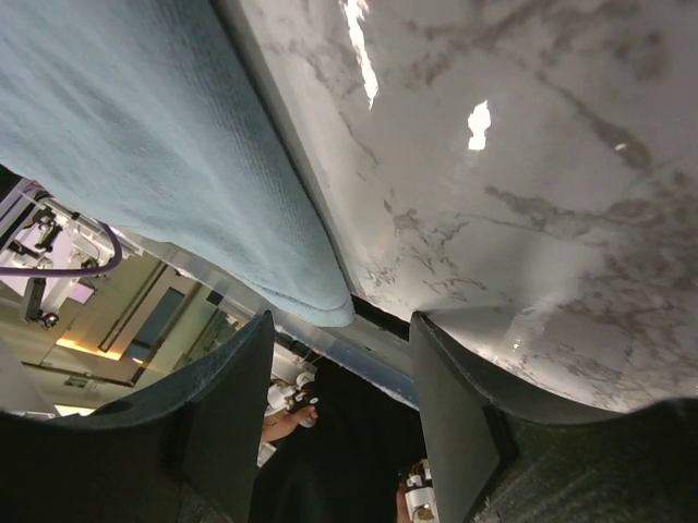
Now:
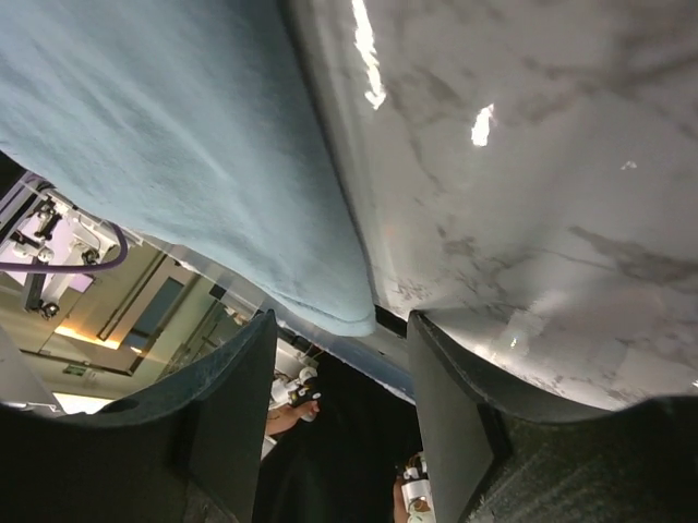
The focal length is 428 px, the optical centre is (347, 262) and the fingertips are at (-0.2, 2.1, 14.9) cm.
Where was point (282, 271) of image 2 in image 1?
[258, 260]
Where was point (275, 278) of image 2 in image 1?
[252, 268]
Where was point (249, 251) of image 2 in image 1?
[224, 240]
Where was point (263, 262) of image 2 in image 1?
[239, 251]
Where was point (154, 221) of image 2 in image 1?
[131, 213]
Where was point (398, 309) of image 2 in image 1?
[374, 298]
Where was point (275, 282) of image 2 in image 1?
[253, 273]
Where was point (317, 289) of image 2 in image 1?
[291, 277]
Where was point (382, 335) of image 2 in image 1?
[365, 329]
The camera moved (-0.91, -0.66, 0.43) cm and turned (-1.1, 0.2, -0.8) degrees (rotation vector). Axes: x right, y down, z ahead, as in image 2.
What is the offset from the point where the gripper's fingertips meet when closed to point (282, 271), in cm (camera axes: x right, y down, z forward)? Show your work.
Same point in image 1: (258, 260)
Lens distortion: small
Without the rotation = (258, 260) rotated by (1.1, -0.2, 0.8) degrees = (257, 251)
Disparity in x = 257 - 282 = -25 px
Pixels from centre = 257 - 347 = -90 px
Depth = (focal length · move right - pixels from centre · move ahead) / disparity = (428 · (-0.91) - (-90) · 0.43) / (-25) = (-389.48 - (-38.7)) / (-25) = -350.78 / (-25) = 14.0 cm
Right of the camera = (x - centre x) · depth / focal length = (282 - 347) · 14.0 / 428 = -2.1 cm
Down from the camera = (y - centre y) · depth / focal length = (271 - 262) · 14.0 / 428 = 0.3 cm
Offset = (right, down, depth) - fingertips = (-2.1, 0.3, 14.0) - (-0.2, 2.1, 14.9) = (-1.9, -1.8, -0.9) cm
Between the fingers? no
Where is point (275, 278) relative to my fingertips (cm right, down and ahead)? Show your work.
Same point in image 1: (252, 268)
Lens distortion: small
Without the rotation = (252, 268) rotated by (1.1, -0.2, 0.8) degrees = (250, 258)
Disparity in x = 250 - 275 = -25 px
Pixels from centre = 250 - 347 = -97 px
Depth = (focal length · move right - pixels from centre · move ahead) / disparity = (428 · (-0.91) - (-97) · 0.43) / (-25) = (-389.48 - (-41.71)) / (-25) = -347.77 / (-25) = 13.9 cm
Right of the camera = (x - centre x) · depth / focal length = (275 - 347) · 13.9 / 428 = -2.3 cm
Down from the camera = (y - centre y) · depth / focal length = (278 - 262) · 13.9 / 428 = 0.5 cm
Offset = (right, down, depth) - fingertips = (-2.3, 0.5, 13.9) - (-0.2, 2.1, 14.9) = (-2.1, -1.6, -1.0) cm
Between the fingers? maybe
